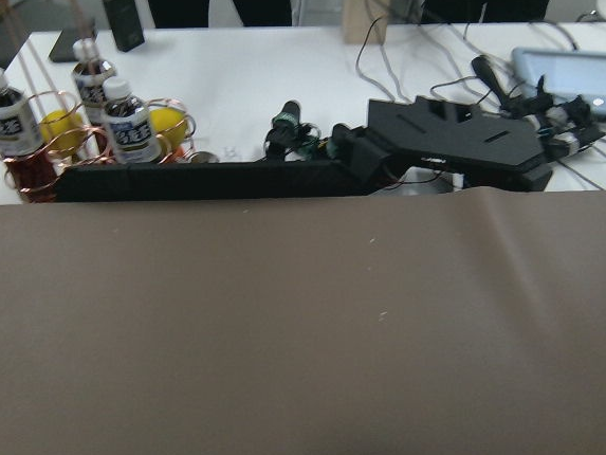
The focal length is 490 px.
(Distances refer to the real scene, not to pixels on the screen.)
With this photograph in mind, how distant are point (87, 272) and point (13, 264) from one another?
0.284 ft

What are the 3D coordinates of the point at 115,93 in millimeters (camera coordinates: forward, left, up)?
(627, 238, 170)

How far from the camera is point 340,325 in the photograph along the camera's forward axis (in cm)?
50.5

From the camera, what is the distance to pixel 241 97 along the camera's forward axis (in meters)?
0.934

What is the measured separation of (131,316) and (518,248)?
43.9 centimetres

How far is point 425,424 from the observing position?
0.440 meters

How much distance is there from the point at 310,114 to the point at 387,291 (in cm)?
46.4

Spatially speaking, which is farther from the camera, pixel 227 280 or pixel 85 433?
pixel 227 280

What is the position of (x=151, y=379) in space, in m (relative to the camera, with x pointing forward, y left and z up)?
(0.464, 0.143, -0.144)

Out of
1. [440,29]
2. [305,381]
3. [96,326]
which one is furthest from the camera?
[440,29]

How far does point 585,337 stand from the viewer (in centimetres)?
49.9

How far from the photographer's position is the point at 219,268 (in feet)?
1.807

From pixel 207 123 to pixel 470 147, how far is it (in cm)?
46.2

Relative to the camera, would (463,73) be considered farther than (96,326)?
Yes

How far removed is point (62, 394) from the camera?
454 millimetres

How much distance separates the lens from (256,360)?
479mm

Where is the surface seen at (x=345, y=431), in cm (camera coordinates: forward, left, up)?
(43.6, -3.8, -18.1)

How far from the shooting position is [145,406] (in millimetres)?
448

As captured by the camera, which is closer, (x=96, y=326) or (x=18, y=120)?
(x=96, y=326)

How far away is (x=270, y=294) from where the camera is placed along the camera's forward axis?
0.528m

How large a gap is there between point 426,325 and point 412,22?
85.5 centimetres

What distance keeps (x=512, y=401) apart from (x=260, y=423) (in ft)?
0.766

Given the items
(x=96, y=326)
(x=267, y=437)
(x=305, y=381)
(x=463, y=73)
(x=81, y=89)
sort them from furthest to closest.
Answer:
(x=463, y=73) → (x=81, y=89) → (x=96, y=326) → (x=305, y=381) → (x=267, y=437)
